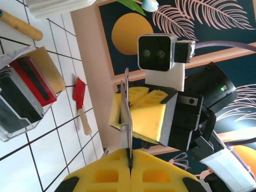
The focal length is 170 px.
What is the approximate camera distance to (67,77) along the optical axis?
527 mm

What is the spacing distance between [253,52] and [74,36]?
0.735m

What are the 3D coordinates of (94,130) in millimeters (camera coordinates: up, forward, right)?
(-139, 667, -133)

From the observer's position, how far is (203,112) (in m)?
0.272

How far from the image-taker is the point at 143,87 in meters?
0.208

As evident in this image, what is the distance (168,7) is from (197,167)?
0.711 metres

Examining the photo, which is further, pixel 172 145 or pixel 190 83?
pixel 190 83

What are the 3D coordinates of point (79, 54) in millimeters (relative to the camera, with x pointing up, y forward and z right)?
(180, 716, -207)

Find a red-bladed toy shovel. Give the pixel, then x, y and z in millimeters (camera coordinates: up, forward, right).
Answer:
(80,104), at (-29, 554, -159)

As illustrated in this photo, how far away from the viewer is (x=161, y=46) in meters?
0.191

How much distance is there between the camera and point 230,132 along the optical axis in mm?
722

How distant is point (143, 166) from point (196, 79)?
222 mm

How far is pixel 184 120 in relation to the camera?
192mm

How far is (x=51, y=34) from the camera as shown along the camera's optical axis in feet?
1.589

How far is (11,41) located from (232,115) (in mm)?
804

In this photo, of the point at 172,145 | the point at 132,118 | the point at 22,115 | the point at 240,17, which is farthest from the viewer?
the point at 240,17

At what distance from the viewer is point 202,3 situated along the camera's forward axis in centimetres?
68.4

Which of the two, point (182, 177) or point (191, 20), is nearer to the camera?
point (182, 177)
